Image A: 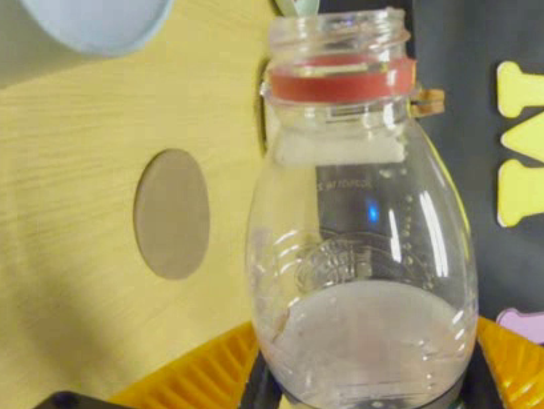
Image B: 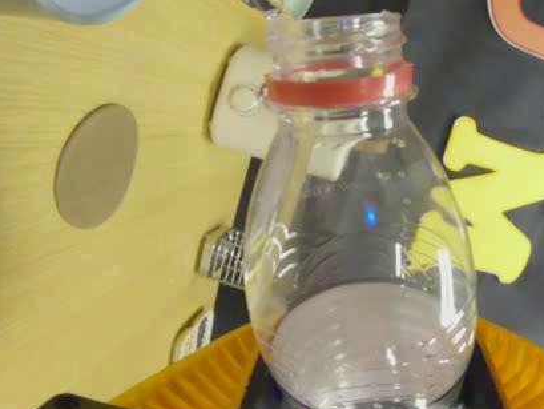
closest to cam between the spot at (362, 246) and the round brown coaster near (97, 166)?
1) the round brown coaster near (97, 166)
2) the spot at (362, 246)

2) the spot at (362, 246)

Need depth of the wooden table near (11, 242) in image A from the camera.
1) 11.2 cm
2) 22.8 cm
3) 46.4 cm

2) 22.8 cm

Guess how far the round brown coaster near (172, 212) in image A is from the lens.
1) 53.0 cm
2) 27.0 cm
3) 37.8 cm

3) 37.8 cm

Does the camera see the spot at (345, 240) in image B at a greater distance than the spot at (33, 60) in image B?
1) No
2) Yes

1) No

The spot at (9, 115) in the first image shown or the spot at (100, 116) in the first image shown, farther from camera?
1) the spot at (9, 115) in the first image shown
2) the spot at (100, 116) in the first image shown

2) the spot at (100, 116) in the first image shown

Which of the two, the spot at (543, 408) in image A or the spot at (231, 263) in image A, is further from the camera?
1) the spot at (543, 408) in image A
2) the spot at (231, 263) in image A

2) the spot at (231, 263) in image A

